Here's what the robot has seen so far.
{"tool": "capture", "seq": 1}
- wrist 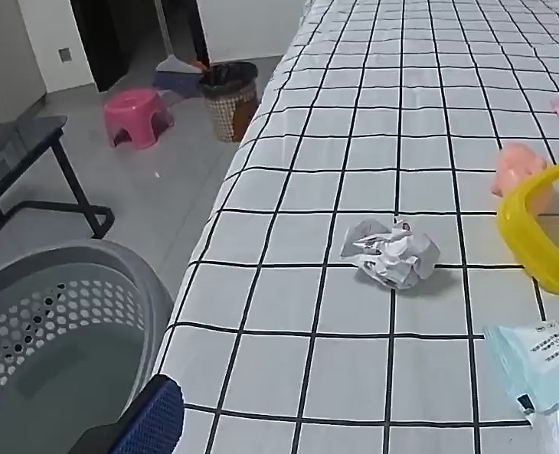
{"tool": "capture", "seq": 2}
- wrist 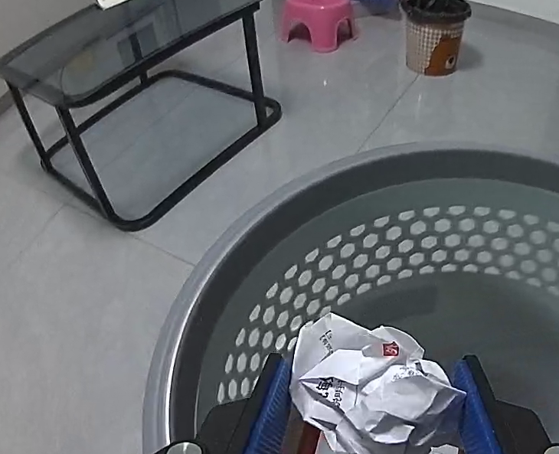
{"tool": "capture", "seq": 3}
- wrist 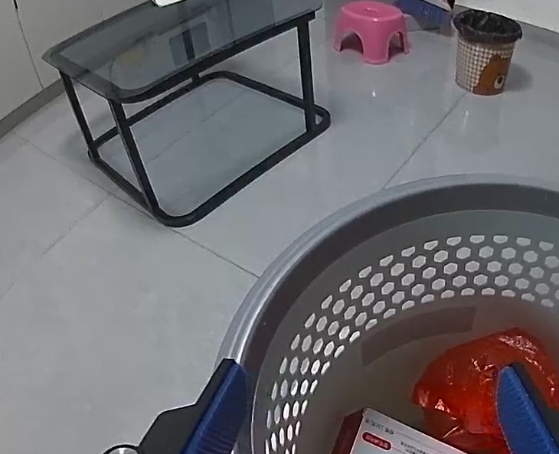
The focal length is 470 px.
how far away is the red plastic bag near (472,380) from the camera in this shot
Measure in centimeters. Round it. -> 28
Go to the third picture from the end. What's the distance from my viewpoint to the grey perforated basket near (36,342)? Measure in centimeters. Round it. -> 41
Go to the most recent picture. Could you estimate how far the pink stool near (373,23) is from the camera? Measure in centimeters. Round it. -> 176
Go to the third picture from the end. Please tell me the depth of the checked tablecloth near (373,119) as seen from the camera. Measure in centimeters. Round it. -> 38
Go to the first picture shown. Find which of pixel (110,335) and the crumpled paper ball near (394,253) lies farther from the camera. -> pixel (110,335)
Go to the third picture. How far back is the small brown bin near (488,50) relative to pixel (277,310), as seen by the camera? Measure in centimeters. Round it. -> 127
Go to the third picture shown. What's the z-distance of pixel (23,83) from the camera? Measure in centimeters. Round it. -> 189
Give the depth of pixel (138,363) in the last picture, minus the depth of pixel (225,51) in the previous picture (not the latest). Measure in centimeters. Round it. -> -90
